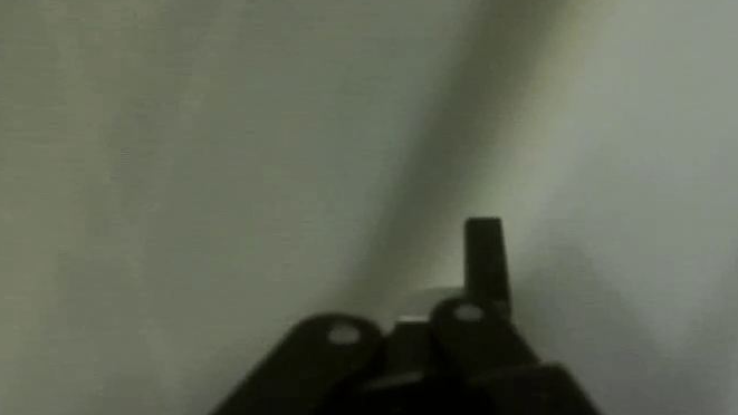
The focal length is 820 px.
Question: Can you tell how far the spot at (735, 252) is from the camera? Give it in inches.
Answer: 5.5 inches.

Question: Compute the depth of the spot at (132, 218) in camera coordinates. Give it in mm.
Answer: 223 millimeters.

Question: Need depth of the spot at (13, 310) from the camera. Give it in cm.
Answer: 22.9 centimeters.

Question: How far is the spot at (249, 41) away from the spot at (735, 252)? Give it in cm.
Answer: 12.5 centimeters.

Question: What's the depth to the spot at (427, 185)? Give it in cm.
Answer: 21.3 centimeters.

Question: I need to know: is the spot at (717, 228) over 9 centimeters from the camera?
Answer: Yes.

